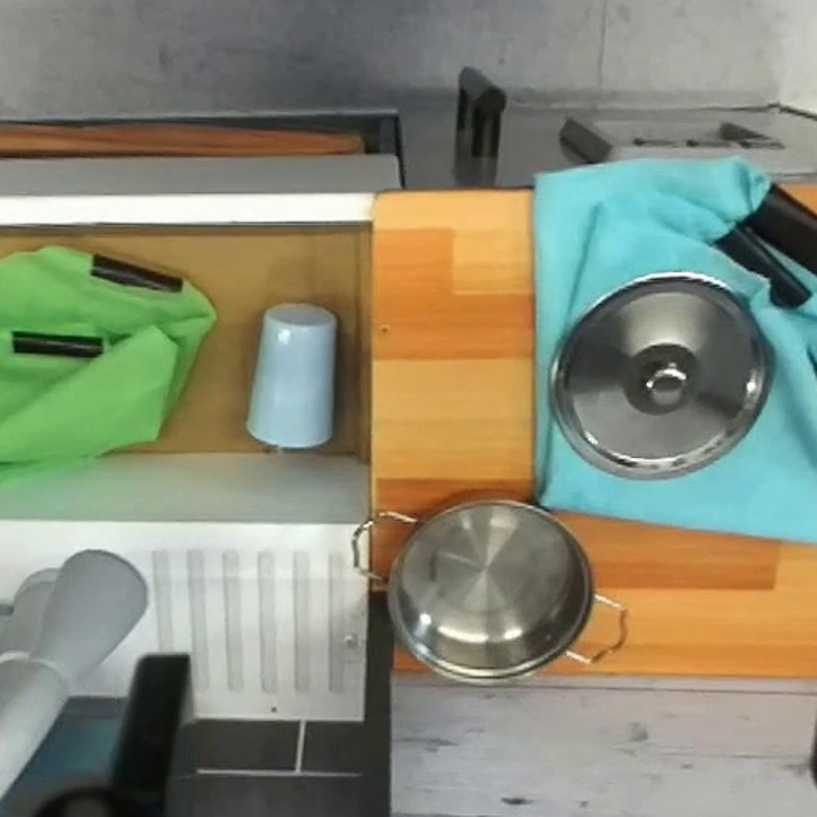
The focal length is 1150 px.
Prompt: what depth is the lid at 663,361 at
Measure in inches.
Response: roughly 20.8 inches

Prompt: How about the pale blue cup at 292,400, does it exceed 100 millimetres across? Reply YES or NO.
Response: NO

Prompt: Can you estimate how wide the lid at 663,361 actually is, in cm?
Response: roughly 9.6 centimetres

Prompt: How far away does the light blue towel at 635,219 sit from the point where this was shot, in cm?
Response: roughly 50.4 centimetres

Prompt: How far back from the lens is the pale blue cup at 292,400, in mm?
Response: roughly 618 millimetres

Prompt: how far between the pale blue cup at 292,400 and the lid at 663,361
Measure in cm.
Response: roughly 19.4 centimetres

